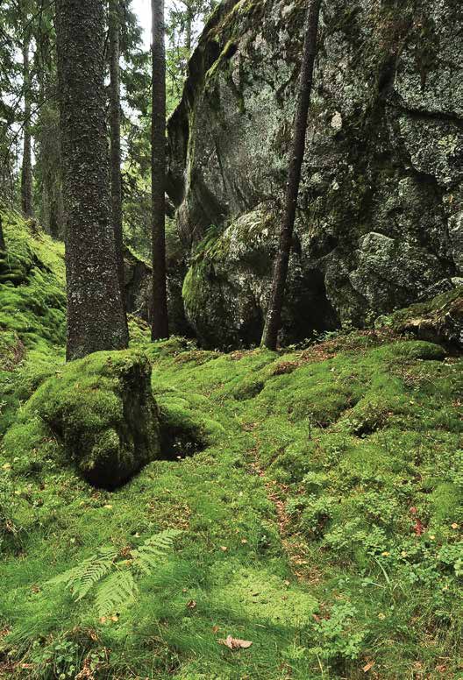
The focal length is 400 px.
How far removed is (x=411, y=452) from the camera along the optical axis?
540 cm

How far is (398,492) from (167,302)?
1576cm

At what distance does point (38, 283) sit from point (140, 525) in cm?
1421

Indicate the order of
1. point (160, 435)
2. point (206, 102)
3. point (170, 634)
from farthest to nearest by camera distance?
point (206, 102) → point (160, 435) → point (170, 634)

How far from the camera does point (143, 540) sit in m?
3.99

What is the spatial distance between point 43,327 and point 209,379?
760 centimetres

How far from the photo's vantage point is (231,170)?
14.9m

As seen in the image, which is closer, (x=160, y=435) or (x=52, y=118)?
(x=160, y=435)

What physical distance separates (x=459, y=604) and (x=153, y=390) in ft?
19.3

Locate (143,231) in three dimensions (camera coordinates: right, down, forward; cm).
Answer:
(-582, -715, 2673)

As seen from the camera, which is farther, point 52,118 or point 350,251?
point 52,118

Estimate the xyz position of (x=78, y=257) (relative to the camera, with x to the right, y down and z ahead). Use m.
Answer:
(-2.51, -1.36, 6.65)

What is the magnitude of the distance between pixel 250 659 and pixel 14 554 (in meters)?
2.38

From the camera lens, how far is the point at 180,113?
18922mm

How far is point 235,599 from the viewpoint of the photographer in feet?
11.1

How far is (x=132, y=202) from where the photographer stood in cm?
2320

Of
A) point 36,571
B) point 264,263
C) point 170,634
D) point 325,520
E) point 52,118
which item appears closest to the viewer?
point 170,634

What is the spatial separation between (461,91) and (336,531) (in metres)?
9.39

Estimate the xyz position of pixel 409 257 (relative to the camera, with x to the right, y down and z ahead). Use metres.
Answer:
(4.23, -1.97, 9.60)

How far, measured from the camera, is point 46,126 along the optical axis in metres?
21.7

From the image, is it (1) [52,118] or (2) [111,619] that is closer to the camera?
(2) [111,619]

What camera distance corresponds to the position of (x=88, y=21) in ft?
21.2

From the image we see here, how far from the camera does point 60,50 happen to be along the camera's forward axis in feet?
21.3
